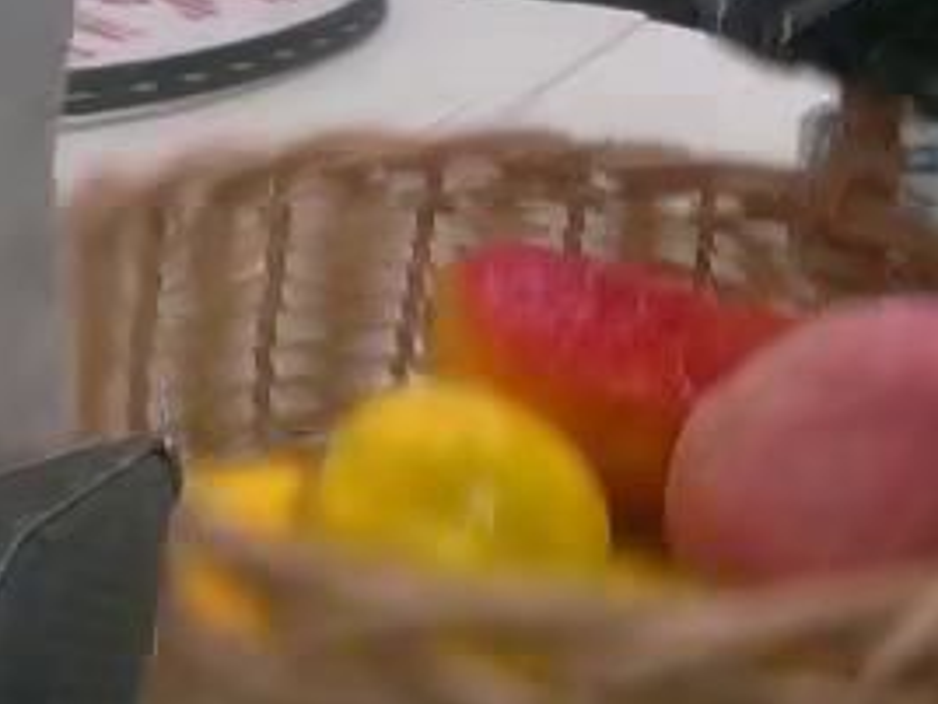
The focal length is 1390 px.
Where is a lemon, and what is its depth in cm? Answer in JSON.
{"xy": [442, 478], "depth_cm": 22.7}
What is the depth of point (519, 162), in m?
0.30
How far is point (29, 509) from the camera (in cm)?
7.9
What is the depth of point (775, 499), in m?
0.21
